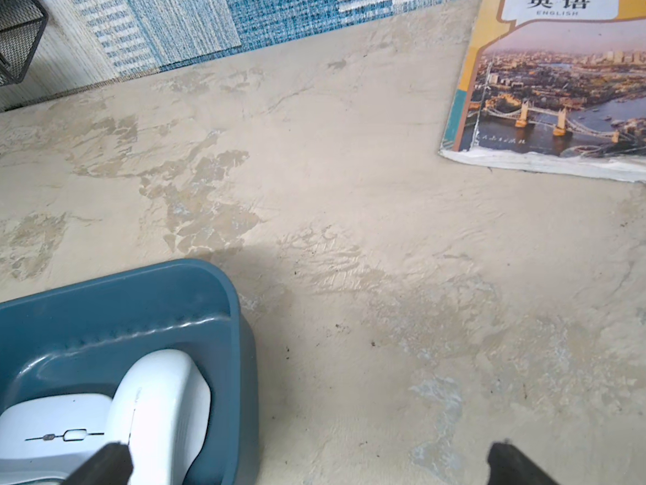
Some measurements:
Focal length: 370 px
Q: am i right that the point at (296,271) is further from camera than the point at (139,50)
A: no
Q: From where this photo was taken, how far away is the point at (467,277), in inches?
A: 11.0
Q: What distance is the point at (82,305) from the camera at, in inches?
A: 11.0
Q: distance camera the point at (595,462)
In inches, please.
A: 8.2
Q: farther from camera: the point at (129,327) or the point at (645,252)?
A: point at (129,327)
